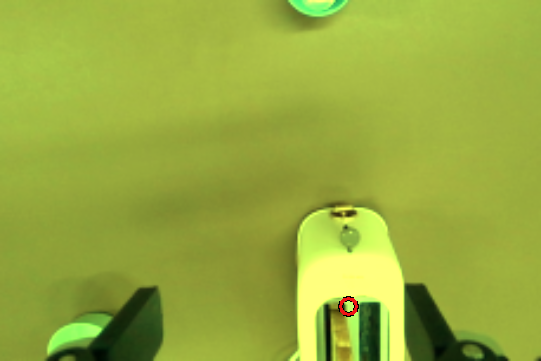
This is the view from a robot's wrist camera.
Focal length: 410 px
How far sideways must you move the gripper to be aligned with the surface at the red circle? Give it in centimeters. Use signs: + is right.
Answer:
6.4
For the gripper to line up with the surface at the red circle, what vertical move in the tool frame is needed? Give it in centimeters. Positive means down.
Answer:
19.4
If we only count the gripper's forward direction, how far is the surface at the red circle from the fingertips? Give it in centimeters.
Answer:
34.8
